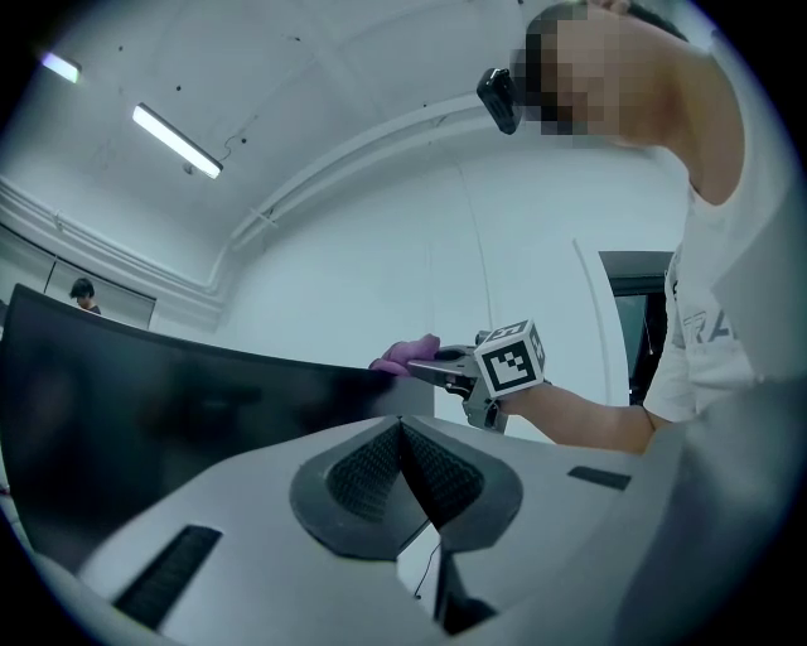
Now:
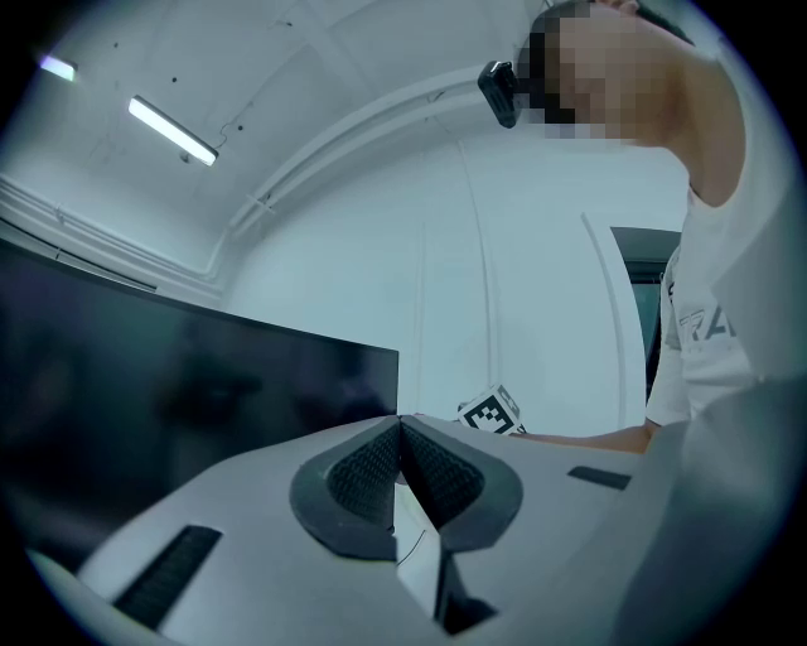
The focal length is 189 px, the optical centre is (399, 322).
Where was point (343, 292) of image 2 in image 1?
[354, 309]
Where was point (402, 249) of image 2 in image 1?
[411, 270]
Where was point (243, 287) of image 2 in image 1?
[244, 300]
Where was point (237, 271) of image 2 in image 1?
[238, 283]
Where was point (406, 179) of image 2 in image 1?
[411, 201]
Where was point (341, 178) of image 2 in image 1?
[344, 195]
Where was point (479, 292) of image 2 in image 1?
[483, 312]
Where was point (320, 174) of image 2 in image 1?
[323, 190]
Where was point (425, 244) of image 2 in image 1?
[432, 266]
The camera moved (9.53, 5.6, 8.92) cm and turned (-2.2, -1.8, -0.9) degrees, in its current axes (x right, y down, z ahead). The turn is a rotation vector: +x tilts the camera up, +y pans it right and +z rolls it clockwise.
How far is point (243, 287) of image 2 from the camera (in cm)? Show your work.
In image 1: (244, 300)
Lens distortion: too large to triangulate
Depth ≈ 212.1 cm
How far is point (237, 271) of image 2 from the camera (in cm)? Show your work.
In image 1: (238, 283)
Lens distortion: too large to triangulate
Depth ≈ 241.3 cm
